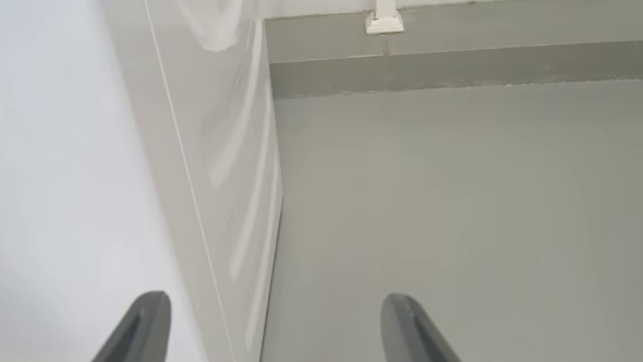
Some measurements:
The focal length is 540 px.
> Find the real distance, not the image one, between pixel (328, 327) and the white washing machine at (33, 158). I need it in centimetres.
39.1
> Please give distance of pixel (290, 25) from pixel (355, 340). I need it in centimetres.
77.9
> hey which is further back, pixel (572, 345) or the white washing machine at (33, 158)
pixel (572, 345)
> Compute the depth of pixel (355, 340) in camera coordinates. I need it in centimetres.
55.8
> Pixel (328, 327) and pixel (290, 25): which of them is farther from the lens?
pixel (290, 25)
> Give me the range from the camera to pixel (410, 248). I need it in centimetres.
67.7
